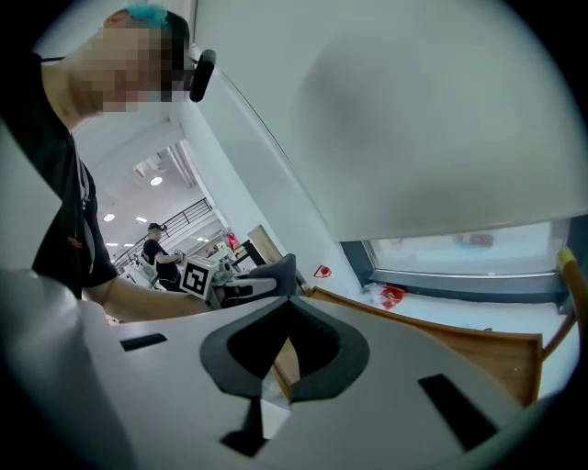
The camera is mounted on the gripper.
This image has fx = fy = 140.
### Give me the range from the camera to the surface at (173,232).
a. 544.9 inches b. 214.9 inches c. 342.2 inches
b.

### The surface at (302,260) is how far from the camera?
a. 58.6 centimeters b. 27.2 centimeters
a.

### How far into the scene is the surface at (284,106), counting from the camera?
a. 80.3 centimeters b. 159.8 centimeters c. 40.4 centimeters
c.

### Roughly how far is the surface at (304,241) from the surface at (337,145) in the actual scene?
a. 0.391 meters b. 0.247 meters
a.

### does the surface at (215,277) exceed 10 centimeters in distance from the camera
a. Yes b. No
a.

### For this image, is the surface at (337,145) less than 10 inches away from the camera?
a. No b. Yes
a.

